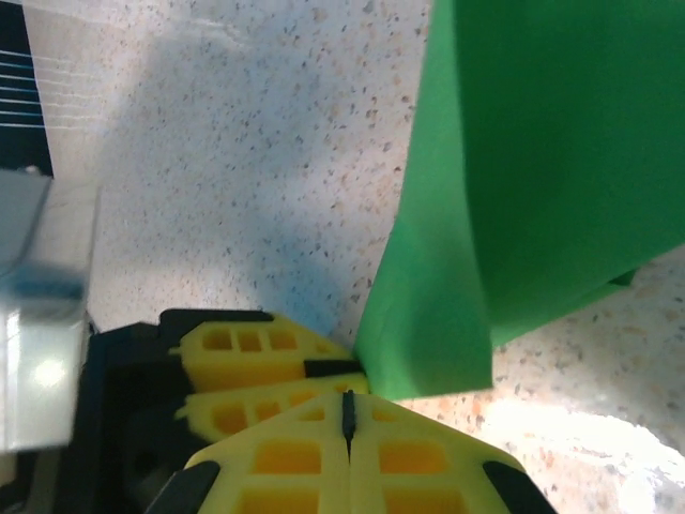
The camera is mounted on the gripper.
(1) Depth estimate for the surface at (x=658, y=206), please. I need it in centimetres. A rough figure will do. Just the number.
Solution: 8
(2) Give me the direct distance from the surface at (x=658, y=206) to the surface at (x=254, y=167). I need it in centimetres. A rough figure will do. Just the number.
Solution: 16
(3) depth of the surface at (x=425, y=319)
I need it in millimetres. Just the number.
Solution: 118
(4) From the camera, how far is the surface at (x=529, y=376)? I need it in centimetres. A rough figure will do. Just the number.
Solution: 11
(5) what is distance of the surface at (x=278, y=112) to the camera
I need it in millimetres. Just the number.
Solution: 171
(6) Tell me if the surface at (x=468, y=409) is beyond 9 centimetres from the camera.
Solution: yep
